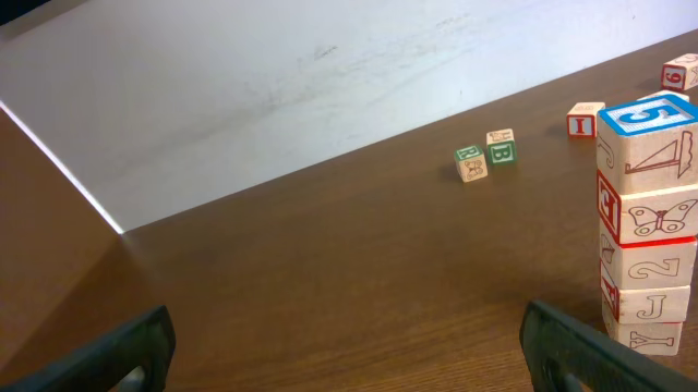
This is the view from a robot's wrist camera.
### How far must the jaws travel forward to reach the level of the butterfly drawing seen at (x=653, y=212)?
Approx. 2.7 inches.

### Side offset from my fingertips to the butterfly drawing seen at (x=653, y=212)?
5.5 inches to the right.

